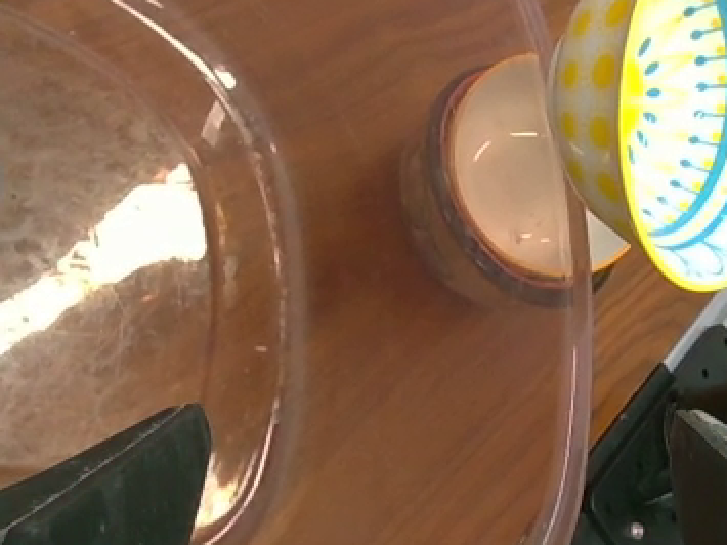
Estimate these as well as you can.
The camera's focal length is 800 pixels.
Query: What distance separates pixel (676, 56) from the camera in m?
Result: ~0.251 m
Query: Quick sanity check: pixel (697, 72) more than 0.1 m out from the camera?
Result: yep
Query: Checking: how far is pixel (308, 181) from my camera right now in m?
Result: ~0.413 m
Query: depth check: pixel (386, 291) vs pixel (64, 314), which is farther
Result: pixel (386, 291)
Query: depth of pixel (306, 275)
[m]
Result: ~0.396 m
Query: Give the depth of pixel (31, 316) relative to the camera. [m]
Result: ~0.327 m
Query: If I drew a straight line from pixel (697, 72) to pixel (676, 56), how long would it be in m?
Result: ~0.009 m
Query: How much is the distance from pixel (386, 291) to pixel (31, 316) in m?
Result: ~0.165 m
